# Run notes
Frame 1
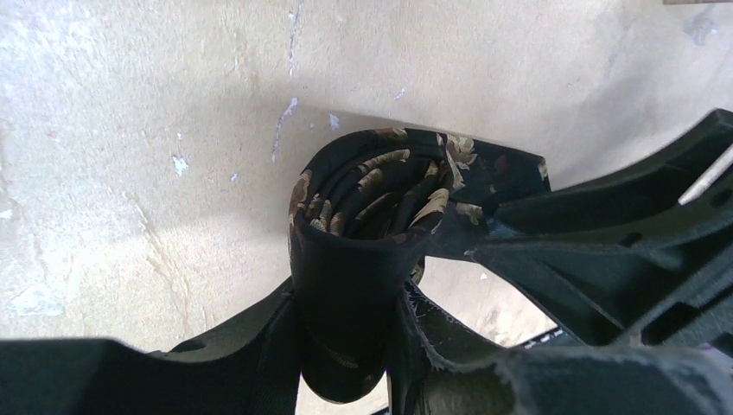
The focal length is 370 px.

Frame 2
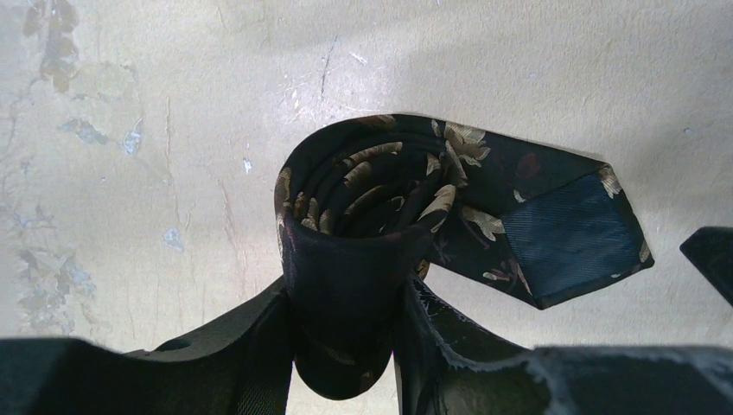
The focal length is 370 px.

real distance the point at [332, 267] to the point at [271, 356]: 27 millimetres
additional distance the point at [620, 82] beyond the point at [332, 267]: 61 millimetres
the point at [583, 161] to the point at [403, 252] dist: 116 millimetres
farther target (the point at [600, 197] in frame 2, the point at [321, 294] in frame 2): the point at [600, 197] in frame 2
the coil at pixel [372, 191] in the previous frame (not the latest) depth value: 159 millimetres
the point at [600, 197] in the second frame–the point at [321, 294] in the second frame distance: 139 millimetres
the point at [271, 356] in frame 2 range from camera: 94 millimetres
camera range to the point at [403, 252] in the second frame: 107 millimetres
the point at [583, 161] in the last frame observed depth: 172 millimetres
